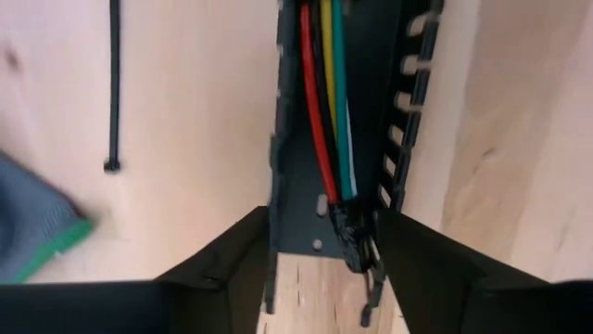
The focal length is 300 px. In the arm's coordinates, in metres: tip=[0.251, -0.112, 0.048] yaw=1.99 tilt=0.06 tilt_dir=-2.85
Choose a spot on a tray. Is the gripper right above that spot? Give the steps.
Tray: pixel (298, 200)
Spot straight below the gripper: (319, 183)
Gap right in the image ≈ -0.010 m
Gap up in the image ≈ -0.009 m
Image right, in the arm's axes = (cos(yaw), sin(yaw)) = (cos(1.99), sin(1.99)) = (-0.407, 0.913)
Image up, in the arm's axes = (-sin(yaw), cos(yaw)) = (-0.913, -0.407)
Move = gap right * image right + gap up * image up = -0.010 * (-0.407, 0.913) + (-0.009) * (-0.913, -0.407) = (0.012, -0.005) m
Target = tip + move = (0.251, -0.112) + (0.012, -0.005) = (0.263, -0.117) m
Distance to move = sqrt(0.012^2 + (-0.005)^2) = 0.013 m
Lined up (within 0.02 m)? 0.013 < 0.02, so yes
